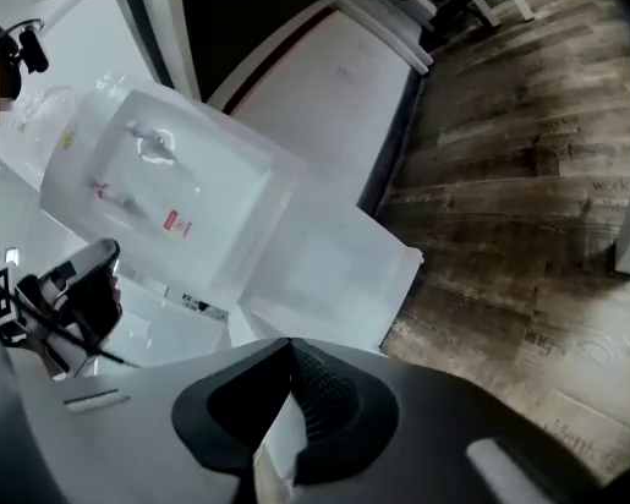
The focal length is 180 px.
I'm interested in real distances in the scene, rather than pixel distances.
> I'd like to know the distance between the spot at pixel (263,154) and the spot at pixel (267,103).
approx 42.4 centimeters
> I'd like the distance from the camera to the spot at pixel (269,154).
Around 27.3 centimeters.
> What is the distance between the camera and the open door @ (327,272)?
I'd say 39.1 centimeters.
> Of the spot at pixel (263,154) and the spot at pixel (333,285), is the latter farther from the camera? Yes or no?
Yes
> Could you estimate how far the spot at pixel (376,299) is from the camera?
About 43.4 centimeters from the camera.
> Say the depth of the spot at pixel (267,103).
Looks like 50.6 centimeters.
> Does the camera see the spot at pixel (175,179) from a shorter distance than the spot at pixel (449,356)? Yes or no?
Yes
